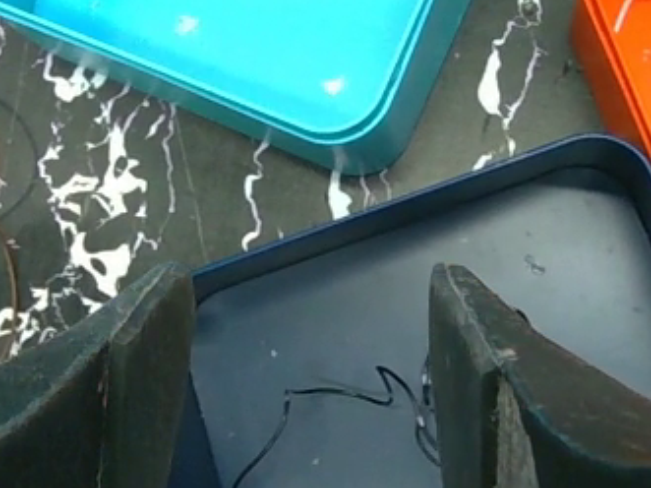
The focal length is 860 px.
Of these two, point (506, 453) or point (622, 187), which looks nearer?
point (506, 453)

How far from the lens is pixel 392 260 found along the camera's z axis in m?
0.332

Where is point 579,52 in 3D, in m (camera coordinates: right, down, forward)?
(0.097, -0.073, 0.317)

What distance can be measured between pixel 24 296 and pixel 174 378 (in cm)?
25.4

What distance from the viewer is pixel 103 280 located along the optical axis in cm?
35.9

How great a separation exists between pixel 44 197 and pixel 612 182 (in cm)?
23.5

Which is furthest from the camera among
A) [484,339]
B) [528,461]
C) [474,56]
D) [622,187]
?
[474,56]

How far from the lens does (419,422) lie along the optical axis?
1.055 feet

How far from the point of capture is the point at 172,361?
5.26 inches

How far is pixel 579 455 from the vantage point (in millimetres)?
62

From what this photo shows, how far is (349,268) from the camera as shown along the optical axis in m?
0.336

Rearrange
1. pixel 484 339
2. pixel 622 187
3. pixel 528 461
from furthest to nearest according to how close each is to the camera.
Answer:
pixel 622 187 → pixel 484 339 → pixel 528 461

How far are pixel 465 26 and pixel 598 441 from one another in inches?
11.52

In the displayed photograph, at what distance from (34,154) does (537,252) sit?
21.8cm

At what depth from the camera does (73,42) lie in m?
0.317

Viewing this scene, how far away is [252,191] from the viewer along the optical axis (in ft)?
1.149

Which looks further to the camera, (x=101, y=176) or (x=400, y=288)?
(x=101, y=176)

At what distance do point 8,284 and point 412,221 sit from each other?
0.572 ft

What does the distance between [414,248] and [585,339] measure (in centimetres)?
7.2

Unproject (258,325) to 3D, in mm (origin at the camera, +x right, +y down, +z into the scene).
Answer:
(-26, 32, 340)

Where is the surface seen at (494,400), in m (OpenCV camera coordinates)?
(0.017, 0.016, 0.087)

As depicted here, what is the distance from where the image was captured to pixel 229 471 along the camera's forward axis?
1.098 ft

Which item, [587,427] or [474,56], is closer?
[587,427]
